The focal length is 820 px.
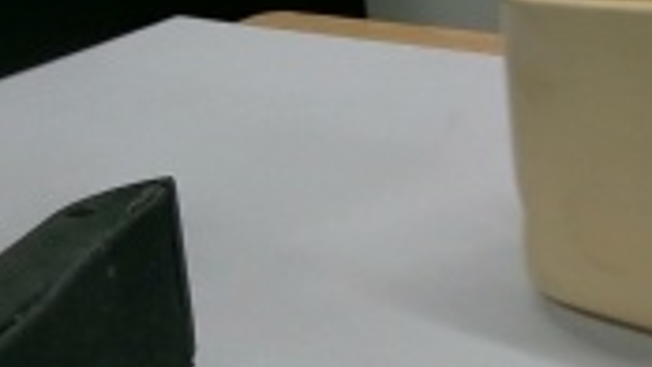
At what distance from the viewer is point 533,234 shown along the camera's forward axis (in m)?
0.26

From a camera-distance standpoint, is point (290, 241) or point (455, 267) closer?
point (455, 267)

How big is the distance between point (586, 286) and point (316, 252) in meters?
0.12

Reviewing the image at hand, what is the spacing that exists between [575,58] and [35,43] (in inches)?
58.24

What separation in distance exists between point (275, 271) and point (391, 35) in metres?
0.37

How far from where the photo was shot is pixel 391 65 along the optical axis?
0.53 m

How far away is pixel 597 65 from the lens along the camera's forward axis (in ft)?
0.69

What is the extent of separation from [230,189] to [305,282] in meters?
0.10

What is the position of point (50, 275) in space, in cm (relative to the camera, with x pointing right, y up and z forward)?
(-2.3, -0.8, 7.6)

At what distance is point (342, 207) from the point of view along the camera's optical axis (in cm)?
36.6

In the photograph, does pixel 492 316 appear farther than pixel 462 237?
No

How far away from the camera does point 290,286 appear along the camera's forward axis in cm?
31.8

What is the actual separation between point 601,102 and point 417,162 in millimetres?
182

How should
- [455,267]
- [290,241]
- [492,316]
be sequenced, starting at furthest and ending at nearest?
[290,241]
[455,267]
[492,316]

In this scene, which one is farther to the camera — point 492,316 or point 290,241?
point 290,241

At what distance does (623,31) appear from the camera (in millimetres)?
201

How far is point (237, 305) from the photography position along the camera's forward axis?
313 millimetres

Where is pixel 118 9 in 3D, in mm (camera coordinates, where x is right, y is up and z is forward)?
(-383, 334, 1650)

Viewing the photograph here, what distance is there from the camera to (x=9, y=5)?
4.987 feet

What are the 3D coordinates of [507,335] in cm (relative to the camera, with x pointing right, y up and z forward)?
(6.0, -5.0, 26.4)

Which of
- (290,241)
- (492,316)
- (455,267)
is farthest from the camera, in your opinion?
(290,241)

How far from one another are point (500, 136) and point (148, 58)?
32.2cm

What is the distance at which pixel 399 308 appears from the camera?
290mm
